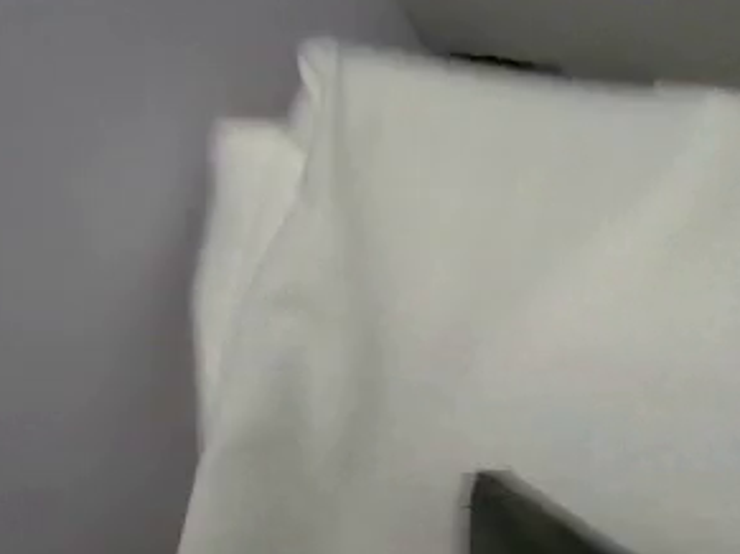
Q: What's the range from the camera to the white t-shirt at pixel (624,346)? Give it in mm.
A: around 215 millimetres
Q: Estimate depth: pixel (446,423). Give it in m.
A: around 0.221 metres
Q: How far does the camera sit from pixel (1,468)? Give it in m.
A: around 0.189 metres
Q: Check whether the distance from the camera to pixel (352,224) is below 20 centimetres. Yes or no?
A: no
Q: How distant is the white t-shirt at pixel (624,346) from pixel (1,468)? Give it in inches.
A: around 5.1 inches
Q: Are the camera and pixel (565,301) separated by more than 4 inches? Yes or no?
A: yes
